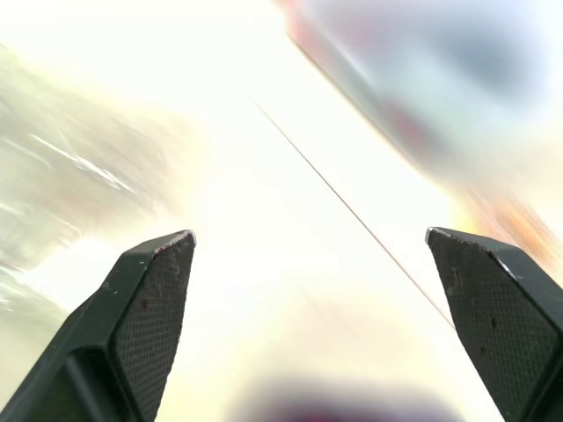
Operator: Need to know if the point at (68,318) is further from the camera than the point at (471,238).
Robot: No
Operator: How far does the camera sit from the point at (283,103), in mm? No need to be exact. Just the number.
Robot: 405
Operator: How far from the point at (68,318) is the point at (537,274), in mm? No need to be exact. Just the number.
Robot: 89
Operator: Along the camera's viewing axis, how much farther is the point at (330,141) than the point at (537,274), in mm? No need to be exact. Just the number.
Robot: 318
Operator: Which is farther from the spot the photo was taken from, the point at (162,287) or the point at (377,211)?
Robot: point at (377,211)
Operator: I need the actual distance from the point at (330,141) to the point at (162,287), not the on-screen one. In mm, please. No need to be exact. Just the number.
Robot: 333
